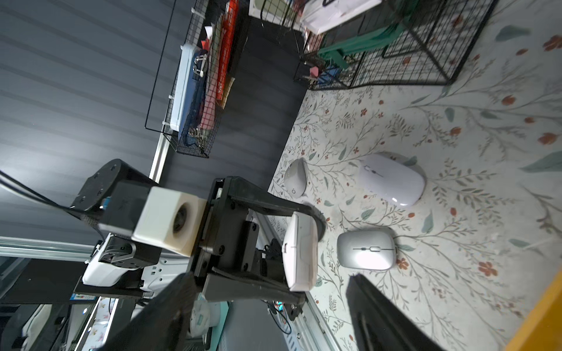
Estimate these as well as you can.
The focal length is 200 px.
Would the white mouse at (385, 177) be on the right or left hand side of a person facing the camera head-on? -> left
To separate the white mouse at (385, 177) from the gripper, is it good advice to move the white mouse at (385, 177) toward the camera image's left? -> no
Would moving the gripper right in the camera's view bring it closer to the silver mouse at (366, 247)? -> yes
